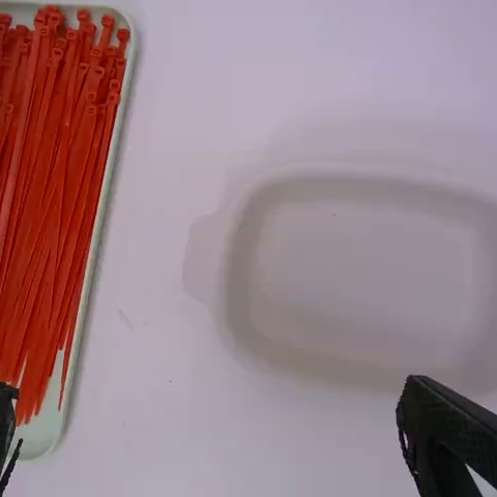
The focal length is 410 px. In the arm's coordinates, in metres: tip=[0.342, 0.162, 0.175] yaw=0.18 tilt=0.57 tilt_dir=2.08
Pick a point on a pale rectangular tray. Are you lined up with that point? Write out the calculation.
Pale rectangular tray: pixel (40, 435)
Going straight down, the gripper lands at: (268, 324)
Gap right in the picture ≈ -0.187 m
Gap up in the picture ≈ -0.092 m
Picture right, in the arm's axes = (cos(yaw), sin(yaw)) = (cos(0.18), sin(0.18)) = (0.984, 0.179)
Picture up, in the arm's axes = (-sin(yaw), cos(yaw)) = (-0.179, 0.984)
Move = gap right × picture right + gap up × picture up = -0.187 × (0.984, 0.179) + (-0.092) × (-0.179, 0.984) = (-0.168, -0.124) m
Goal = tip + move = (0.342, 0.162) + (-0.168, -0.124) = (0.174, 0.038) m
Length of the move = √((-0.168)² + (-0.124)²) = 0.209 m
Lined up (within 0.02 m)? 0.209 ≥ 0.02, so no
